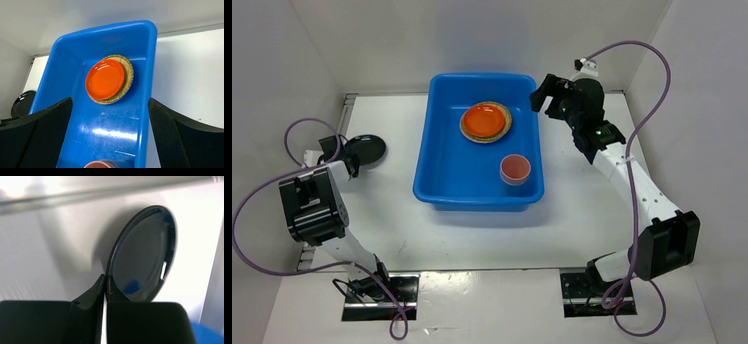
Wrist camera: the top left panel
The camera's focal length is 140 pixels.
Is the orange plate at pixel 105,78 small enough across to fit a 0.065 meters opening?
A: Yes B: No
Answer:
B
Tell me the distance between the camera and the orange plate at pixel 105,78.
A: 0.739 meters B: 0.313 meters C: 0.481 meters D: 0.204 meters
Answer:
C
